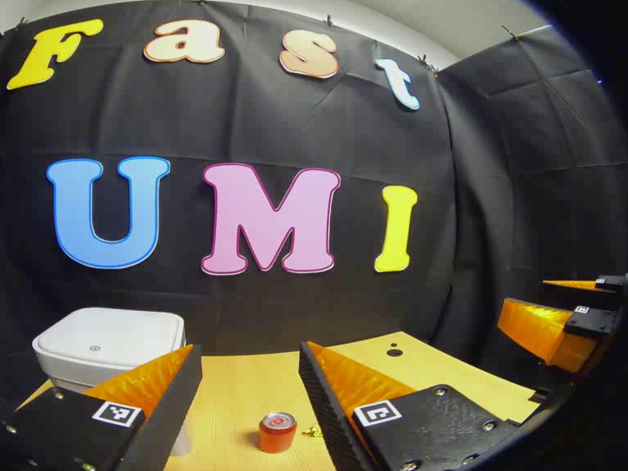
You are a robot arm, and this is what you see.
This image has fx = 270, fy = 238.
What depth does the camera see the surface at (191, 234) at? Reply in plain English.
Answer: The surface at (191, 234) sits about 585 mm away.
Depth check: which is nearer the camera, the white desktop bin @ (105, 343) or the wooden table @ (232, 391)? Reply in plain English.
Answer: The white desktop bin, I think.
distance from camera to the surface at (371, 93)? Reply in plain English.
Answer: About 751 mm.
